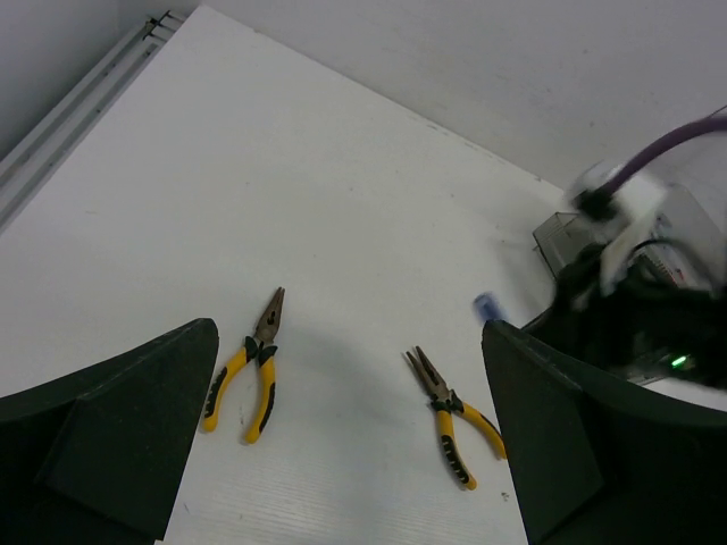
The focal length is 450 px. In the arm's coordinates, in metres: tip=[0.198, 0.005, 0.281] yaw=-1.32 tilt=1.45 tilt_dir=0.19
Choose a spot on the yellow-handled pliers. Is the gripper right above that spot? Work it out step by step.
Yellow-handled pliers: pixel (445, 403)
Going straight down, the gripper lands at: (226, 462)
Gap right in the picture ~ 0.224 m
Gap up in the picture ~ 0.074 m
Picture right, in the arm's axes = (cos(yaw), sin(yaw)) = (cos(-1.32), sin(-1.32)) = (0.248, -0.969)
Picture up, in the arm's axes = (-sin(yaw), cos(yaw)) = (0.969, 0.248)
Move = gap right * picture right + gap up * picture up = 0.224 * (0.248, -0.969) + 0.074 * (0.969, 0.248) = (0.127, -0.199) m
Goal = tip + move = (0.198, 0.005) + (0.127, -0.199) = (0.325, -0.194) m
Length of the move = sqrt(0.127**2 + (-0.199)**2) = 0.236 m
Lined up (within 0.02 m)? 0.236 >= 0.02, so no
